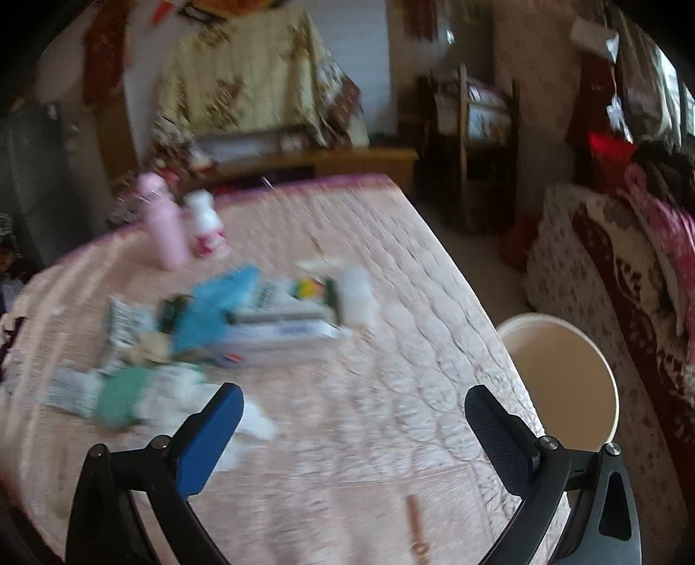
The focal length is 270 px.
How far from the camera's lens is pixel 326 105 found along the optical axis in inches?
43.98

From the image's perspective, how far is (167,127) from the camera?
3.196 feet

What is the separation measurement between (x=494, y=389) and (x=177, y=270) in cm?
47.3

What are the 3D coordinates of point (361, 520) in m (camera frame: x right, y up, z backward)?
(0.007, -0.143, -0.136)

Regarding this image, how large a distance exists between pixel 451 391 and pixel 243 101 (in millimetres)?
1631

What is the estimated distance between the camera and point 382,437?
0.18 meters

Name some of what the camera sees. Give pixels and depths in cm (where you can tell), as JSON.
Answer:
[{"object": "pink bottle", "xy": [163, 222], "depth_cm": 33.4}, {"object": "blue wrapper", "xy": [217, 304], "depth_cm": 21.4}, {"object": "white carton", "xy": [282, 335], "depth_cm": 20.7}, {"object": "green scrap", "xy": [120, 396]}, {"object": "cream bucket", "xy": [565, 374], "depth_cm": 36.9}]

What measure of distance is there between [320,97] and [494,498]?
62.34 inches

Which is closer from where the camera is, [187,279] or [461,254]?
[187,279]

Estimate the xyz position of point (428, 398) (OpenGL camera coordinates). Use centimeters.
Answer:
(6.5, -7.7, -20.6)

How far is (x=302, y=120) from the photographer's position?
1.13 m

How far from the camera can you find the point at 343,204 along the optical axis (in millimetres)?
522

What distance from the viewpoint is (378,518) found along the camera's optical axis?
0.447 feet

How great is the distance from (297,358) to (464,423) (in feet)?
0.51

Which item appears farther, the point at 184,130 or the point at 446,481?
the point at 184,130

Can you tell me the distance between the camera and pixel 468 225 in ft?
4.14

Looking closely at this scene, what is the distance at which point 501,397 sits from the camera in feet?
0.65

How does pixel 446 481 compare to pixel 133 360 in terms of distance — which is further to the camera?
pixel 133 360
